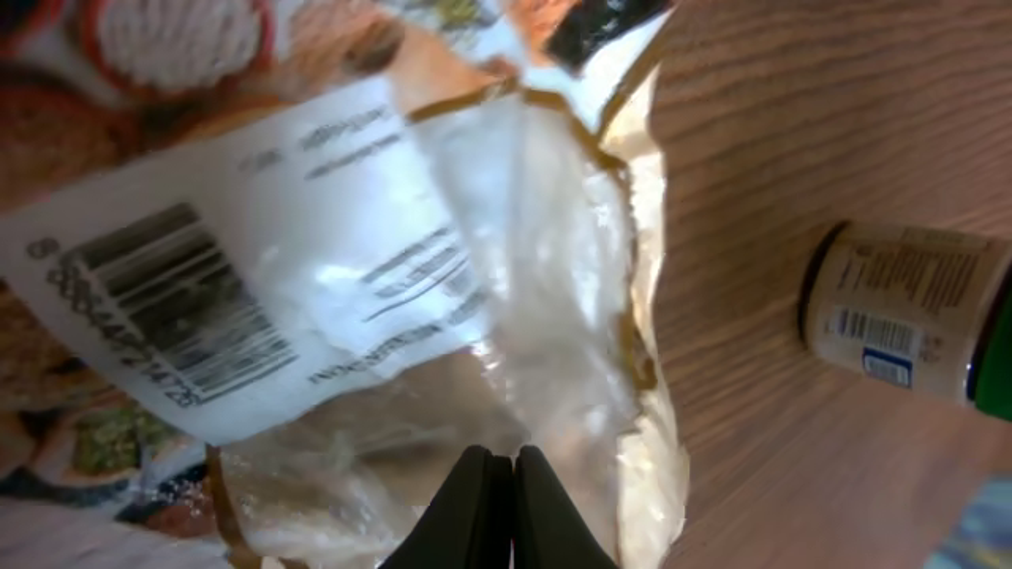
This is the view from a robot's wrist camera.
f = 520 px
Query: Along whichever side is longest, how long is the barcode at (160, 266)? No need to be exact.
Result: 3 centimeters
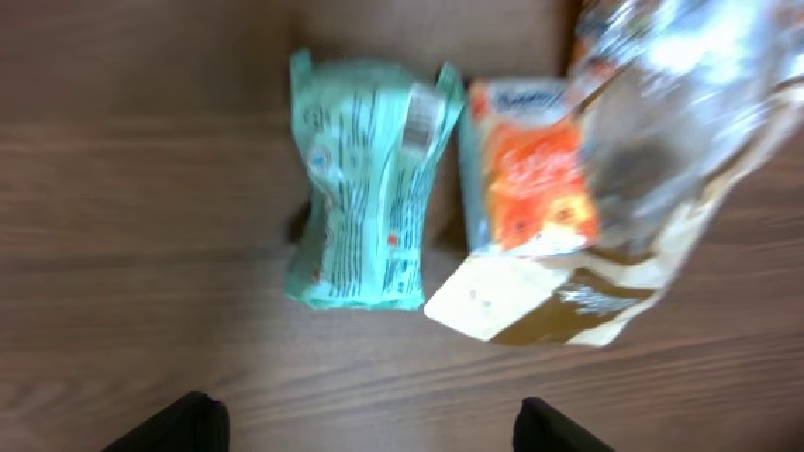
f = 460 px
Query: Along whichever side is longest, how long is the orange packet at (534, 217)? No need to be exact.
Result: 8 centimeters
